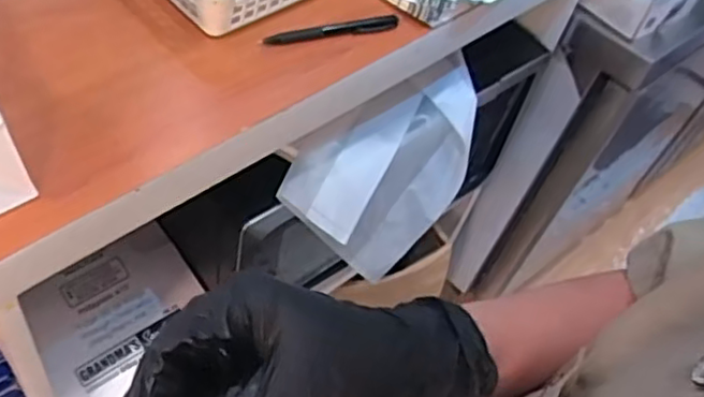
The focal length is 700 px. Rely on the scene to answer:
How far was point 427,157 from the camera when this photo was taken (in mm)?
814

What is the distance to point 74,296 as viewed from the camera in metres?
0.780

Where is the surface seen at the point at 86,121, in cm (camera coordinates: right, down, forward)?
(-21.3, -6.2, 53.4)

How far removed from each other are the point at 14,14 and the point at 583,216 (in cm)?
157.6

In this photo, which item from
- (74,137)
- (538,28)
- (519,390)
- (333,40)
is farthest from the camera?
(538,28)

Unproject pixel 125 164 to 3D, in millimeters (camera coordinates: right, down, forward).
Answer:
(-176, -26, 520)

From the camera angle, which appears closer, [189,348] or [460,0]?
[189,348]

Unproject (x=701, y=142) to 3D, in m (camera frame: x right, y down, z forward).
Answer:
(0.903, -0.151, 2.012)

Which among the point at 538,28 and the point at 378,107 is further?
the point at 538,28

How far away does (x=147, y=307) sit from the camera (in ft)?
2.627

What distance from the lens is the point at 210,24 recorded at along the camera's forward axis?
61.2 cm

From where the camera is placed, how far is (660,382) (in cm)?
26.9

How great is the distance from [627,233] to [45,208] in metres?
1.608

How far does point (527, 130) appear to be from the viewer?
3.480 feet

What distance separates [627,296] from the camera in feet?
1.233

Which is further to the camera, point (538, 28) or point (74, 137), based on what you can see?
point (538, 28)

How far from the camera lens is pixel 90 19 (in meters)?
0.601

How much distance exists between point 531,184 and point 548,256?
1.962 ft

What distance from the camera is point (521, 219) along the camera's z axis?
1.261 m

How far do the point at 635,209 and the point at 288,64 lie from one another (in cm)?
149.2

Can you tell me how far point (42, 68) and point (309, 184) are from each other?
0.284 metres

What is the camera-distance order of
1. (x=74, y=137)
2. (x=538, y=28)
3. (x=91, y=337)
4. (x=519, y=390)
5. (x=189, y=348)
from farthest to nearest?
(x=538, y=28) > (x=91, y=337) > (x=74, y=137) > (x=519, y=390) > (x=189, y=348)

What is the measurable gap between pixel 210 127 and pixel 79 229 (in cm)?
13.4
